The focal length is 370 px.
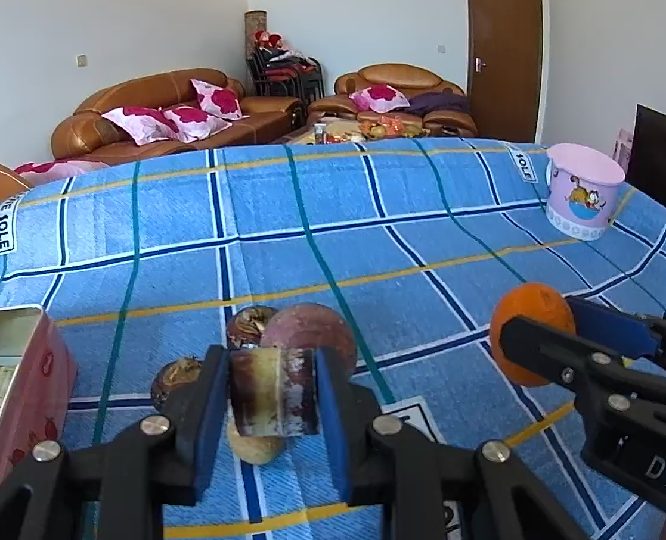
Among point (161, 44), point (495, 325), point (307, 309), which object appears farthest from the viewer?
point (161, 44)

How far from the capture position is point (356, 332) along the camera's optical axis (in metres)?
0.228

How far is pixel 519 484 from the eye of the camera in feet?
0.197

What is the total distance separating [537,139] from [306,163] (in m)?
4.300

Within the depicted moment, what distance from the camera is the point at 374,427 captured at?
0.080 metres

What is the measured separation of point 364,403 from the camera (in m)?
0.091

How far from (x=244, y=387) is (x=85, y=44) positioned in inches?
111.47

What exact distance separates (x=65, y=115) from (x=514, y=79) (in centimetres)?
427.2

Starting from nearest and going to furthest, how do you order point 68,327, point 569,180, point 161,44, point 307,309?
point 307,309, point 68,327, point 569,180, point 161,44

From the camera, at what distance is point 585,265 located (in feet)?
1.009

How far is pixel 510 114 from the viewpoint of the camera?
11.528 ft

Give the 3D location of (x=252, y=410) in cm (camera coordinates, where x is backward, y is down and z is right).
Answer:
(-11.0, 4.6, -2.5)

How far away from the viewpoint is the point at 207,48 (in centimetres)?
299.7

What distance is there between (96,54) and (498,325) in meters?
2.892

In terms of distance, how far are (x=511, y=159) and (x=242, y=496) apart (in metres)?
0.462

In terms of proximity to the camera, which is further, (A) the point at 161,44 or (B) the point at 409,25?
(B) the point at 409,25

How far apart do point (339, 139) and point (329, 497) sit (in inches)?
72.83

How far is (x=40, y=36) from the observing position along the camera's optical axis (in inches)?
54.16

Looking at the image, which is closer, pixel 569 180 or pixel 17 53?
pixel 569 180

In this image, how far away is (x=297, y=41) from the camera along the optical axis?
11.825 feet

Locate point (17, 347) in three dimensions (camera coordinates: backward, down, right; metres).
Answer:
(-0.167, 0.053, -0.201)

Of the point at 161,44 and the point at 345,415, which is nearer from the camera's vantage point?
the point at 345,415

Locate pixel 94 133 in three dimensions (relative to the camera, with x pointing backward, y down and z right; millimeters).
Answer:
(-1737, -840, -1403)
